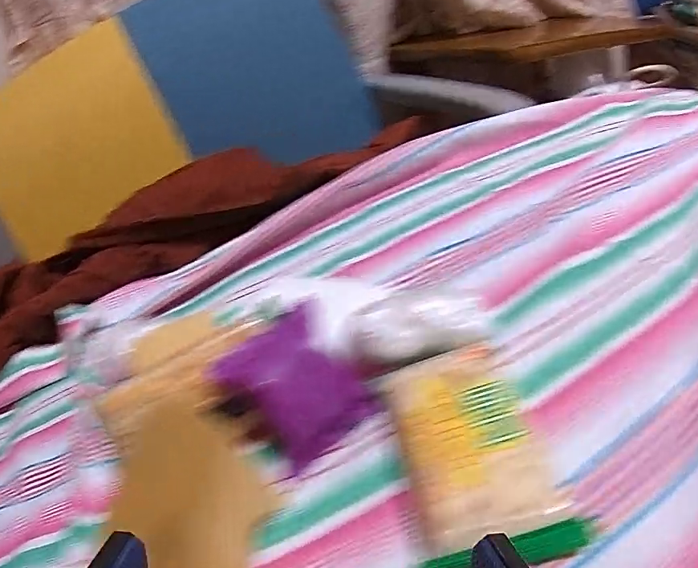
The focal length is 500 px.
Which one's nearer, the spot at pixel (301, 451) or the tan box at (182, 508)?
That's the tan box at (182, 508).

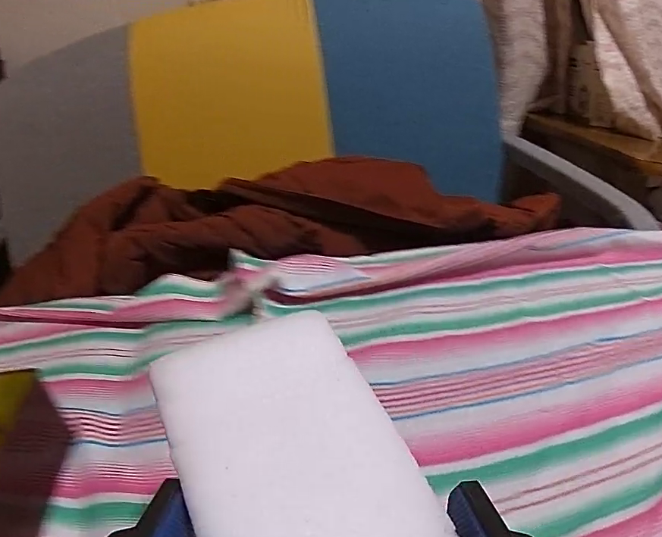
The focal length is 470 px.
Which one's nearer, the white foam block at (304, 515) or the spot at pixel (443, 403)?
That's the white foam block at (304, 515).

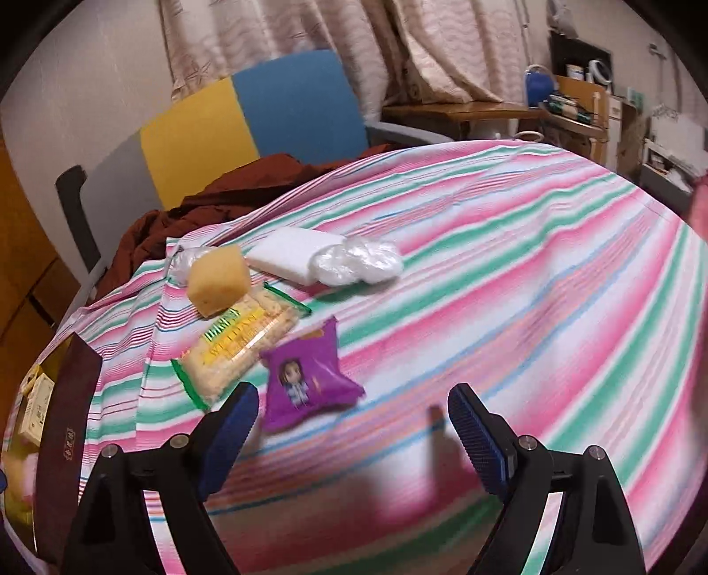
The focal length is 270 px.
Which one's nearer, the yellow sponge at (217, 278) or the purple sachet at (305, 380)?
That's the purple sachet.

